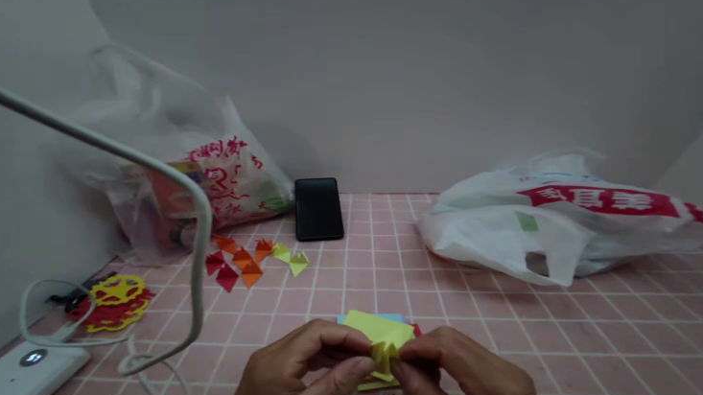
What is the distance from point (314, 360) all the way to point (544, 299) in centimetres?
29.9

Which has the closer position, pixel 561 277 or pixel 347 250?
pixel 561 277

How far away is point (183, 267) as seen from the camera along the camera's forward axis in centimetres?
41.6

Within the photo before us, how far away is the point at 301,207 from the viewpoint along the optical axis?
517 mm

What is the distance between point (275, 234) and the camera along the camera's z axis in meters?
0.492

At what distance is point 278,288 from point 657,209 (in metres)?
0.453

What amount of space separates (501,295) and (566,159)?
377 mm

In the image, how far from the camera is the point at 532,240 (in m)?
0.348

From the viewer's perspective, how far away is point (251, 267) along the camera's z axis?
0.392m

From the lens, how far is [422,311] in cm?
32.9

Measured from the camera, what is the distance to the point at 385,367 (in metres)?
0.181

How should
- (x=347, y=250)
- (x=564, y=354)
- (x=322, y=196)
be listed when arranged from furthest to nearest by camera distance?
1. (x=322, y=196)
2. (x=347, y=250)
3. (x=564, y=354)

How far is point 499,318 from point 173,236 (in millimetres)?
449

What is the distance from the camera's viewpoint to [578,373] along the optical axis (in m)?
0.260

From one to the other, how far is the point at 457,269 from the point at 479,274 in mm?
29

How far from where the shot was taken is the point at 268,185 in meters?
0.485

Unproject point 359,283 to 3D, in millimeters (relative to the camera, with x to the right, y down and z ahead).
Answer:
(10, 150, 375)

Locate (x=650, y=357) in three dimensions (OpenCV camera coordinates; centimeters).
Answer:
(29.7, 21.0, 27.7)

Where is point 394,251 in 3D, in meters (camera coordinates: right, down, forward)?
(0.065, 0.109, 0.445)

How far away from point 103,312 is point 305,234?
0.940 ft

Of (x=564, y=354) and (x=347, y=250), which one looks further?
(x=347, y=250)

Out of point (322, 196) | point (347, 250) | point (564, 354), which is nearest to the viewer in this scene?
point (564, 354)
